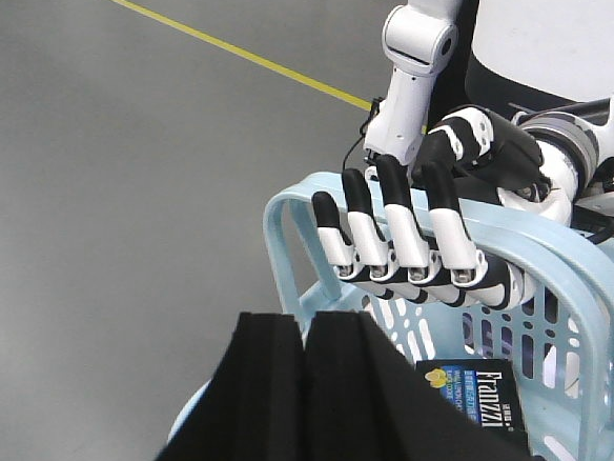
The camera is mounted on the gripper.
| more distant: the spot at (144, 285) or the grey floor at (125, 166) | grey floor at (125, 166) |
